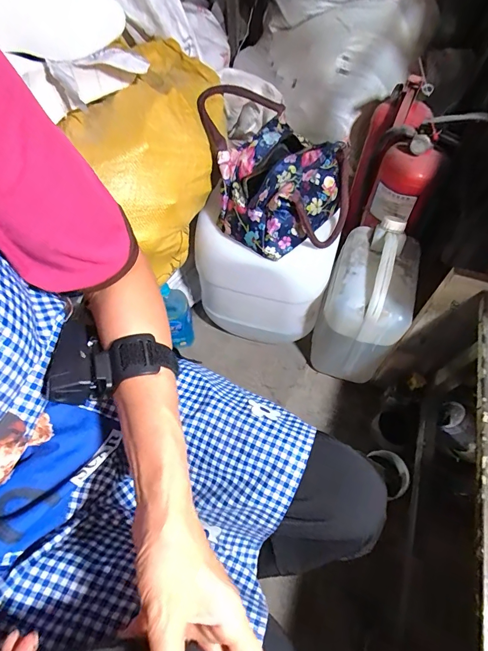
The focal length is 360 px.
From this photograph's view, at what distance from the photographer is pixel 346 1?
79.8cm

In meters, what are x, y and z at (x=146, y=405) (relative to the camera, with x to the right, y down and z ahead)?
(-0.073, 0.060, 0.271)

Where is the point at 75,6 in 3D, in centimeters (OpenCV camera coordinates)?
(-21.1, -39.8, 45.2)

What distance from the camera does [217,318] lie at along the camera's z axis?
2.838 ft

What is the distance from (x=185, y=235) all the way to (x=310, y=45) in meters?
0.587

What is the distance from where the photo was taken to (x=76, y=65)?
1.646 ft

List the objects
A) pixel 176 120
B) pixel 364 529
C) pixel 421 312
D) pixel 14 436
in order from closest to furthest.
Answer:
pixel 14 436
pixel 364 529
pixel 176 120
pixel 421 312

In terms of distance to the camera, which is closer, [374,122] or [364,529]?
[364,529]

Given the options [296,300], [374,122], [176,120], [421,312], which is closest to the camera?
[176,120]

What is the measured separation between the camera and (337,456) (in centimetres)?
36.6

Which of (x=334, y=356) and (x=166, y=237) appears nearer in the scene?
(x=166, y=237)

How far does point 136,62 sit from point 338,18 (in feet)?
1.871

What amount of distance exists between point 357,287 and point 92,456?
1.709 ft

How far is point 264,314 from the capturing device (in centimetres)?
78.3

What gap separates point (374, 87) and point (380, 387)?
0.698m

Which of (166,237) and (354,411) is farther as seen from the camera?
(354,411)

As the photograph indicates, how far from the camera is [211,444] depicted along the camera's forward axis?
0.379 meters

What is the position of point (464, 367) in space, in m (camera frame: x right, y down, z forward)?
(0.374, 0.072, 0.614)

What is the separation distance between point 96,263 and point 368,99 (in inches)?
34.33

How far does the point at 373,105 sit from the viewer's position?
0.842m

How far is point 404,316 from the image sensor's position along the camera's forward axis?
641 mm

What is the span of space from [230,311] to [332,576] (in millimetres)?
553

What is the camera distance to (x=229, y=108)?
2.495ft
